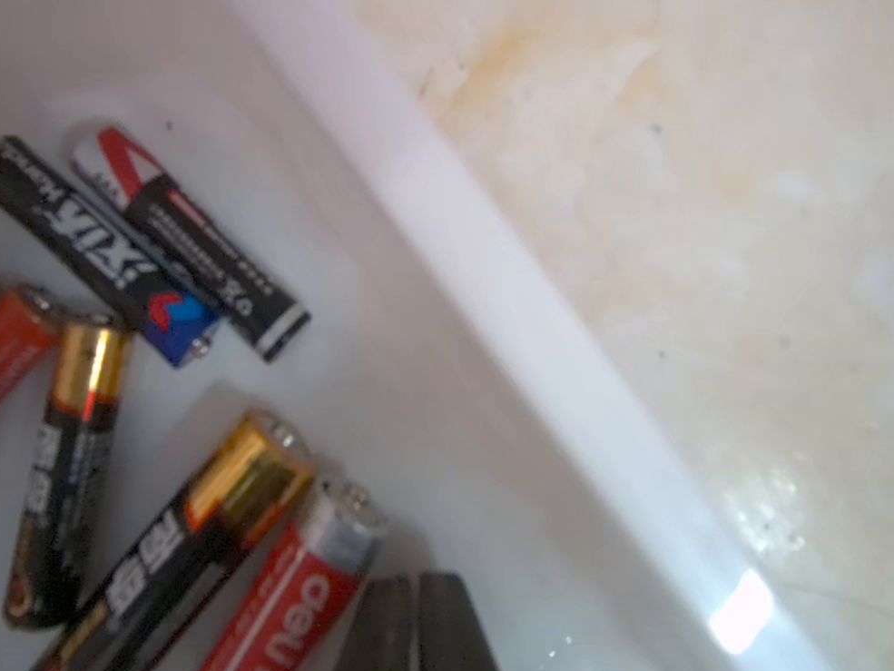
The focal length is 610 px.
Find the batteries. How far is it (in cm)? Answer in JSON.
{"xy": [85, 468], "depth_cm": 9.2}
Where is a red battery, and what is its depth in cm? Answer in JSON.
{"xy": [273, 639], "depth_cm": 8.7}
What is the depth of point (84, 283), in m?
0.09
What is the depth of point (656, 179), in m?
0.10
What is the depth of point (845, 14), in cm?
10.2
